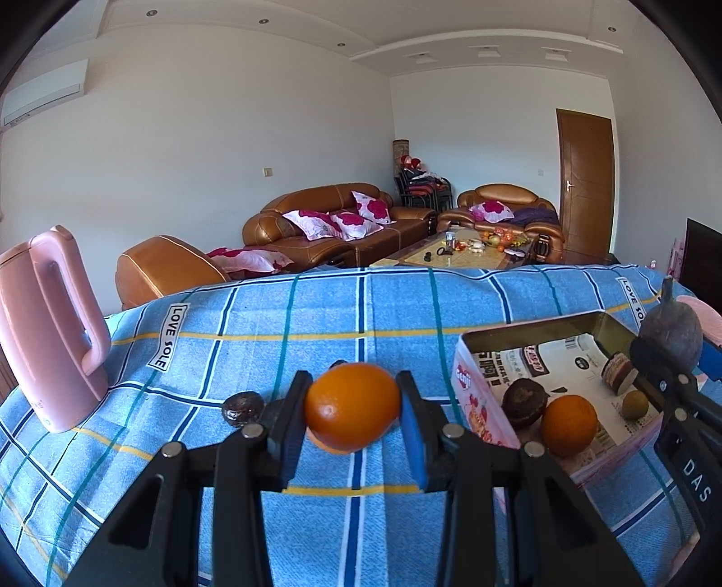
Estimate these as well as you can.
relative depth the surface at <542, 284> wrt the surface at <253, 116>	-175 centimetres
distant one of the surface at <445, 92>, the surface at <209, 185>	the surface at <445, 92>
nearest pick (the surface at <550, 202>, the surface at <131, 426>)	the surface at <131, 426>
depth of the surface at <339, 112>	282 centimetres
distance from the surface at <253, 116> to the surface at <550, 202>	380 centimetres
